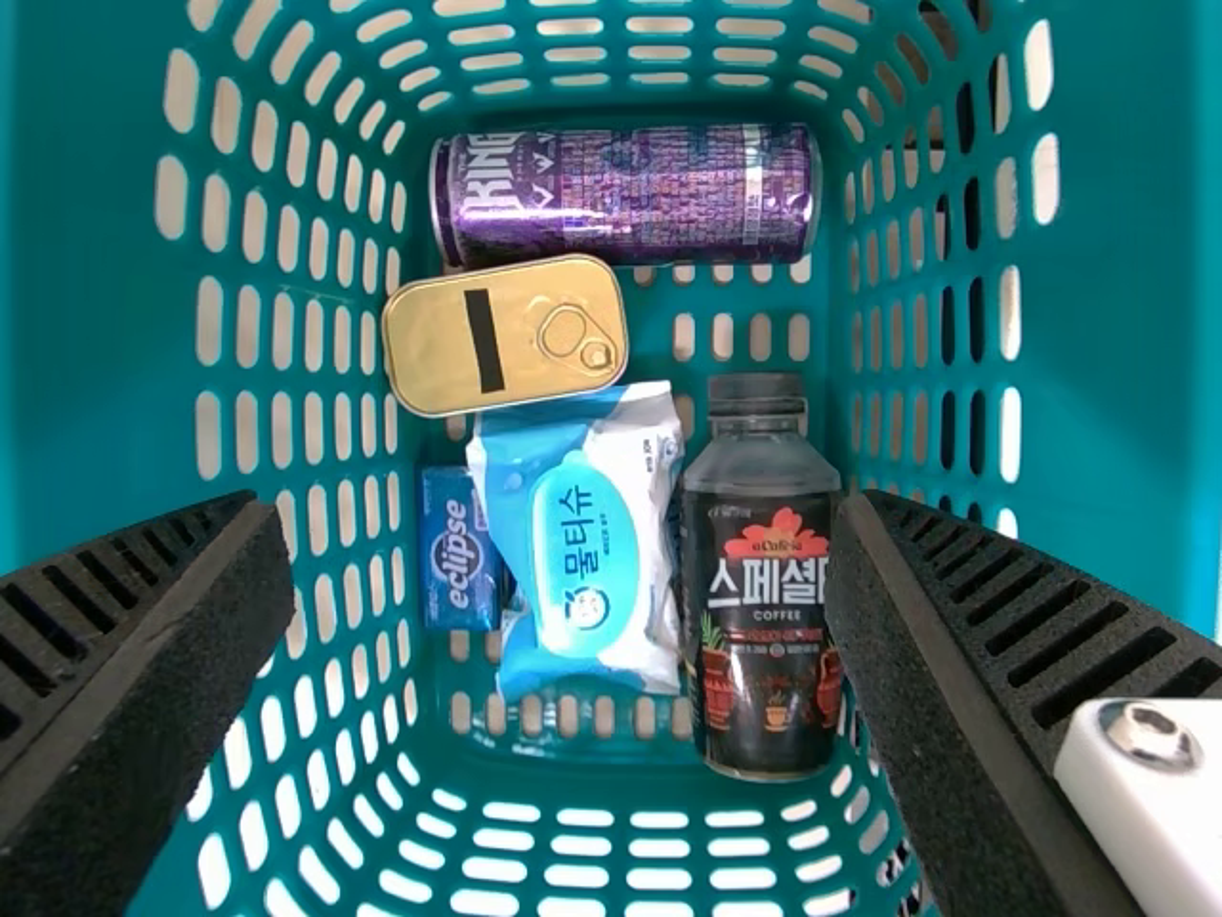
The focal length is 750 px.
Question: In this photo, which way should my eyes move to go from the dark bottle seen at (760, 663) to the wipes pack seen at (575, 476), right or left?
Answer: left

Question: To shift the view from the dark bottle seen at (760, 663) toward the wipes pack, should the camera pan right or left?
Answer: left

